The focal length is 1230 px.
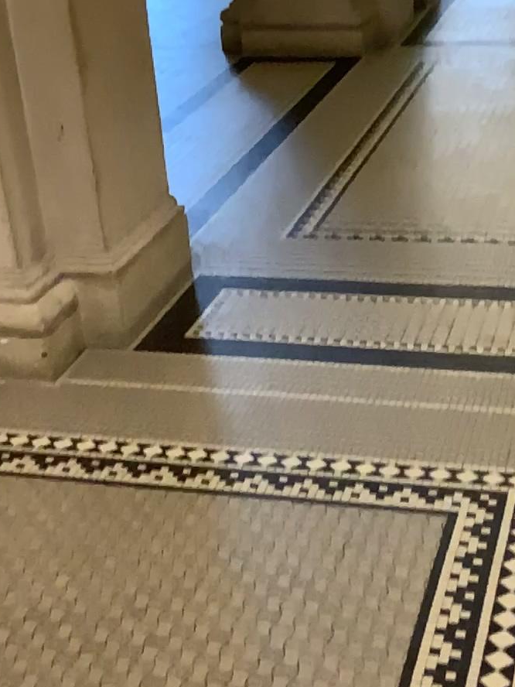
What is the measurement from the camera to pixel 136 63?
3.80m

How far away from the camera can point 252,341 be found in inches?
144

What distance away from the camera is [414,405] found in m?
3.19

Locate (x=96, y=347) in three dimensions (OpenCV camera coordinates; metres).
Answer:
(-0.48, 0.01, 3.66)

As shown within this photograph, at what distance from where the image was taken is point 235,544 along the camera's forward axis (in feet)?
8.82

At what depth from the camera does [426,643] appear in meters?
2.32

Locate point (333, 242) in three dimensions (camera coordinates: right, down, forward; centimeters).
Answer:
(27, -35, 432)

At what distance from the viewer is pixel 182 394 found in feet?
11.0

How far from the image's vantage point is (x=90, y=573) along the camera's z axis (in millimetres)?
2634

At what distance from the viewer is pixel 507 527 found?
8.69 feet

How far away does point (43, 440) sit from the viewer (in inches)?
124
